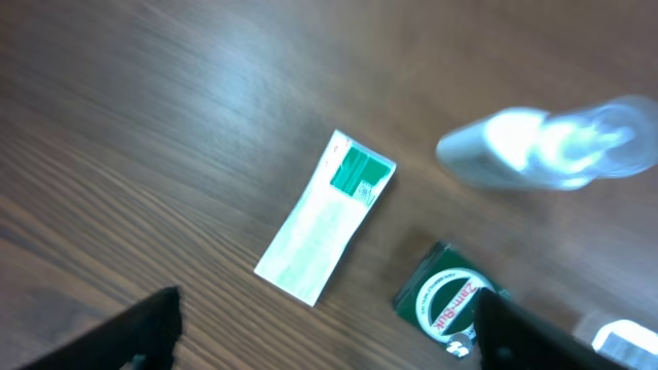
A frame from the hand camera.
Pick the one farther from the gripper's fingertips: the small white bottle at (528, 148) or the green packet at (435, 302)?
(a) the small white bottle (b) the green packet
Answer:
(b)
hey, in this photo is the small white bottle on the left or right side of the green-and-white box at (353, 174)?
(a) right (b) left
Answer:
(a)
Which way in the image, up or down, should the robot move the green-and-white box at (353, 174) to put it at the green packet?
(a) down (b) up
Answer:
(a)
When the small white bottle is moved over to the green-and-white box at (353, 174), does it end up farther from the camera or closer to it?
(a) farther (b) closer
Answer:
(a)
